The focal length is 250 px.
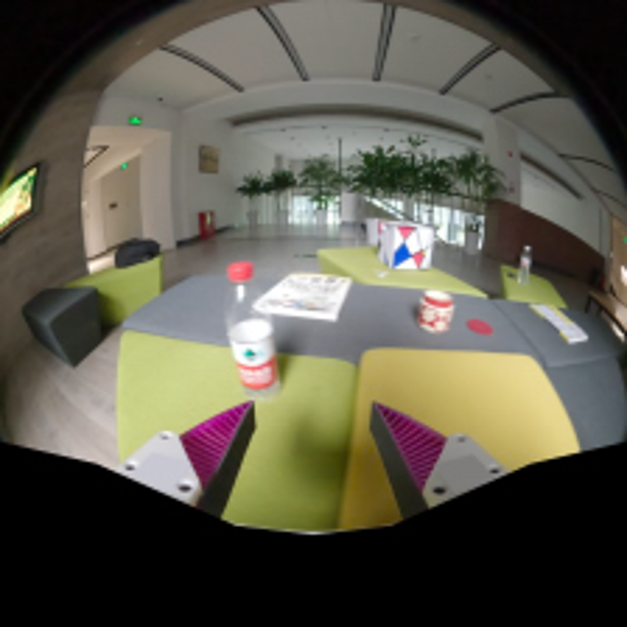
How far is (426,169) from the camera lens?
319.5 cm

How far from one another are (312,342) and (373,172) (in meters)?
3.599

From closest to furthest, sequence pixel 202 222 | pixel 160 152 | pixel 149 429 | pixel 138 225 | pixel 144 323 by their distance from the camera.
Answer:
1. pixel 149 429
2. pixel 144 323
3. pixel 160 152
4. pixel 202 222
5. pixel 138 225

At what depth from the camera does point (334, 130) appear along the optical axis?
5716 mm

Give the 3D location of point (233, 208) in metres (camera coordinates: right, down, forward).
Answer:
(-2.194, -2.852, 6.029)

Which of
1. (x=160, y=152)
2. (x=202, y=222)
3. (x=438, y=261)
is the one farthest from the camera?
(x=202, y=222)

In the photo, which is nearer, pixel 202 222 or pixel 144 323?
pixel 144 323

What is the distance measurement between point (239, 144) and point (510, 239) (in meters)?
7.075

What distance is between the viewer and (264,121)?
4.758 metres

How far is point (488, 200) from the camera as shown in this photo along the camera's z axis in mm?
3403

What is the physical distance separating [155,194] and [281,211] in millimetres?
3731

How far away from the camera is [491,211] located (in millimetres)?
3489

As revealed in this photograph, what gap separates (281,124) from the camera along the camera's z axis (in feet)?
16.382

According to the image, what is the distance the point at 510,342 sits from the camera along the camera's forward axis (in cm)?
52.3

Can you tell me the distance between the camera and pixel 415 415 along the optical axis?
1.068ft

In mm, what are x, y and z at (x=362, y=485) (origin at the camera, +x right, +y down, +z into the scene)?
(59, 211, 239)

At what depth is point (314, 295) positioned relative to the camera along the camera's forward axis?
2.543 ft

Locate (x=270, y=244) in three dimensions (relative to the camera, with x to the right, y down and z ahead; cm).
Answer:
(-71.6, -110.9, 386.0)

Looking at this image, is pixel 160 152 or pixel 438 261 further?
pixel 160 152

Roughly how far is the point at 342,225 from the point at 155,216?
176.93 inches

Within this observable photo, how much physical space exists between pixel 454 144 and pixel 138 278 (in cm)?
769.8

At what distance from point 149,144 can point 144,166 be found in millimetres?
512

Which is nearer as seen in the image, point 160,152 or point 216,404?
point 216,404
